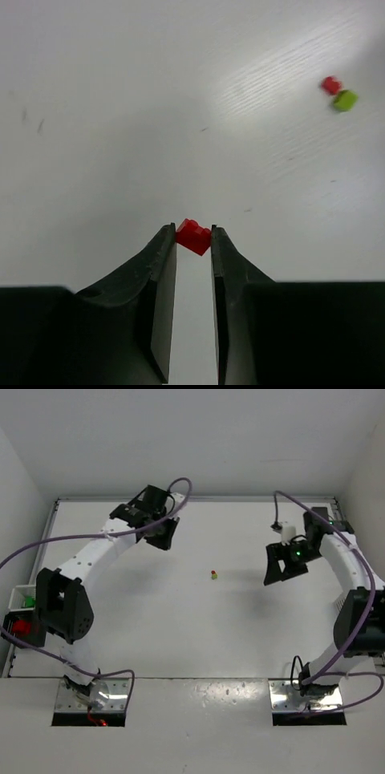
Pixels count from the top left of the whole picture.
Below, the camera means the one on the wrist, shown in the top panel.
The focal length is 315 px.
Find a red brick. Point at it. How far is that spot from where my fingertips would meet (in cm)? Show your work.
Where the fingertips would meet: pixel (194, 232), depth ~ 14.9 cm
Red brick: pixel (193, 235), depth ~ 14.4 cm
Ahead = object depth - fingertip depth = 14.4 - 14.9 = -0.5 cm
Right of the fingertips ~ 0.0 cm
Down from the fingertips ~ 0.1 cm
Total distance = sqrt(ahead**2 + right**2 + down**2) = sqrt((-0.5)**2 + 0.0**2 + 0.1**2) = 0.5 cm
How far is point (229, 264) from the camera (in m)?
0.094
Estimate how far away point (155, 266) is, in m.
0.099
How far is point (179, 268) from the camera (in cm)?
33.7
